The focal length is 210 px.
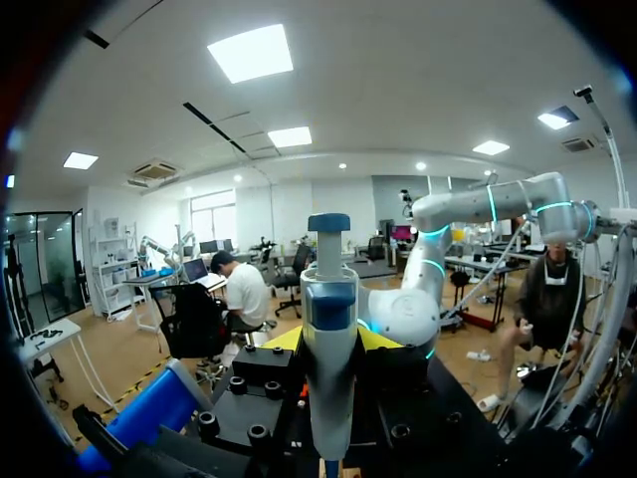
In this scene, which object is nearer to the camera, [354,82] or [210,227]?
[354,82]

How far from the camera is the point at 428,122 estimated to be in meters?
2.384

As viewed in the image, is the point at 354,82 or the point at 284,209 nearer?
the point at 354,82

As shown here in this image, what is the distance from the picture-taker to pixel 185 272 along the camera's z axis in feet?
5.845

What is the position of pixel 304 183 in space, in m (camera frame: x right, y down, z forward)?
(-0.623, -1.664, 5.184)

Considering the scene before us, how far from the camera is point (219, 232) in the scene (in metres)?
5.219

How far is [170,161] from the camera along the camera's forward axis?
263.5 centimetres

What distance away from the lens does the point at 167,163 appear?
266.6 centimetres

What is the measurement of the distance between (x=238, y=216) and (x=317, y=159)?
268.5 centimetres

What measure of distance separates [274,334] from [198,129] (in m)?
2.768

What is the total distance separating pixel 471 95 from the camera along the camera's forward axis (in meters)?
1.475

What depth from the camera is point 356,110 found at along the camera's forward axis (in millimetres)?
2180

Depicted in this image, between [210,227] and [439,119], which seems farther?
[210,227]

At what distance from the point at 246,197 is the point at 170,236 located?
2.425 metres

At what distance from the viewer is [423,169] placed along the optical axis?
15.149 feet

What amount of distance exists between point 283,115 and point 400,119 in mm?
1550

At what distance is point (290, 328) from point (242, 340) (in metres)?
0.635

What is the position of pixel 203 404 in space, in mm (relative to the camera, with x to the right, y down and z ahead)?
(-179, 223, 200)

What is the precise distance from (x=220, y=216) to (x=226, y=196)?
566 mm

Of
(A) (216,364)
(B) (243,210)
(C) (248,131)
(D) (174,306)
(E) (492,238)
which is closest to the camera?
(D) (174,306)

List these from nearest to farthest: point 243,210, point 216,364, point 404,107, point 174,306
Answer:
point 174,306, point 216,364, point 404,107, point 243,210

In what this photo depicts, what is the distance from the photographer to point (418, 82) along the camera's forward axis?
4.896 ft

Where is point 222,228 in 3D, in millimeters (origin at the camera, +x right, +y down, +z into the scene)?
(-2876, -559, 5213)
